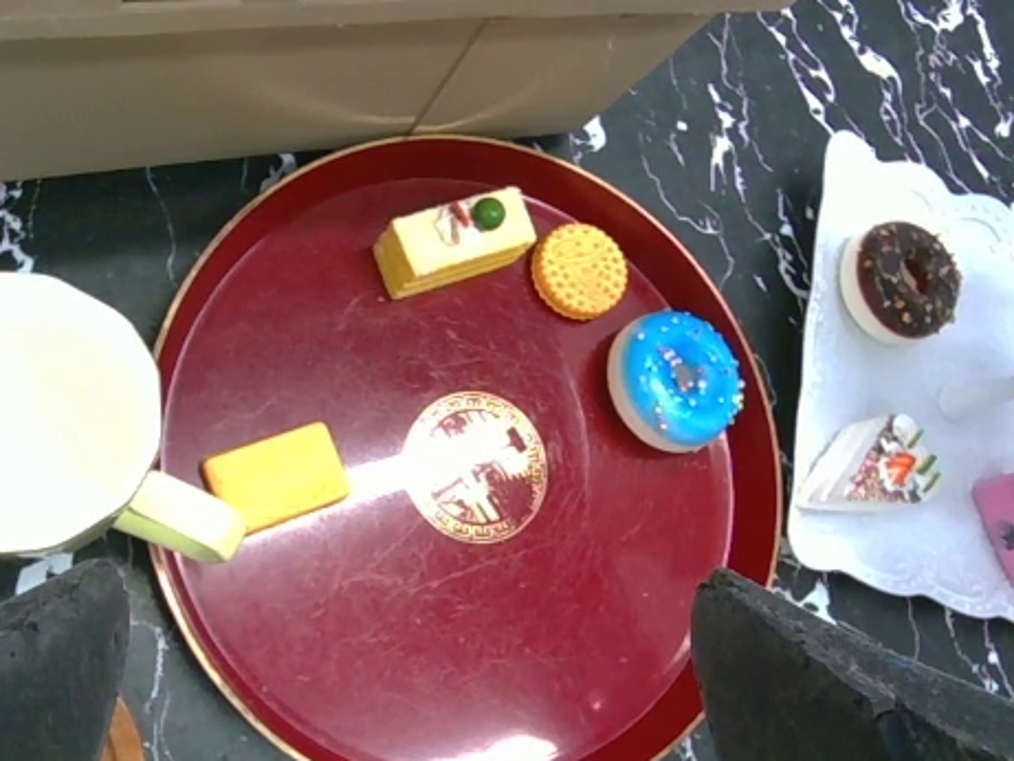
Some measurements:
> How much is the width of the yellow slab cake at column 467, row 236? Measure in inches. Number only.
1.3
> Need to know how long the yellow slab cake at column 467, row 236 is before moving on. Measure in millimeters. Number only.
70
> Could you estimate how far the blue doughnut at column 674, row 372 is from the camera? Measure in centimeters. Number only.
44.6
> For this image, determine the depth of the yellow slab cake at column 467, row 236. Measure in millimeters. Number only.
415
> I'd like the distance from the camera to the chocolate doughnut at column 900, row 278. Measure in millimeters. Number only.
504
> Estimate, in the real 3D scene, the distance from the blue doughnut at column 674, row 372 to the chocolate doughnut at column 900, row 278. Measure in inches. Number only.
6.3
